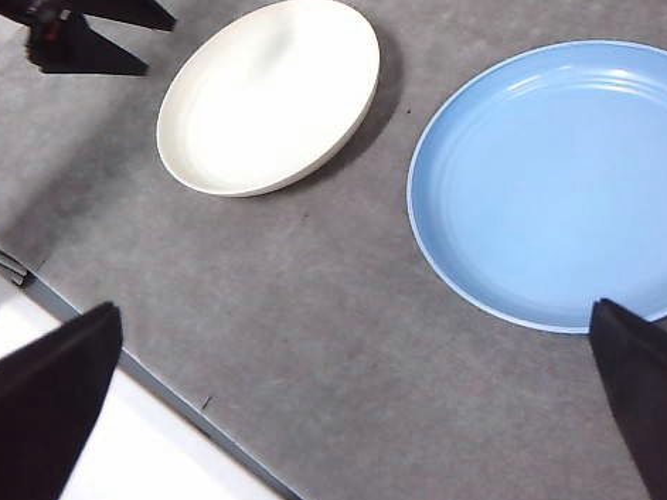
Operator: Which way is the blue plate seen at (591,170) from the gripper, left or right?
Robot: Easy: right.
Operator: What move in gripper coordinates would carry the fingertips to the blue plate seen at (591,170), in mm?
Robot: Using the gripper's own axes, the move from the fingertips to the blue plate seen at (591,170) is 144 mm to the right, 72 mm down and 262 mm forward.
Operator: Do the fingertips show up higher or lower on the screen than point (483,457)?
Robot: In the picture, the fingertips appear higher than point (483,457).
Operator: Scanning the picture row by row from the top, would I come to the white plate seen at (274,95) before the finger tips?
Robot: Yes.
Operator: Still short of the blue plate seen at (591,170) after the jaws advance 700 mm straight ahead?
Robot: No
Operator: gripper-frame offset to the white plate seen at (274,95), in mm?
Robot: The gripper should go 69 mm to the left, 66 mm down and 421 mm forward.
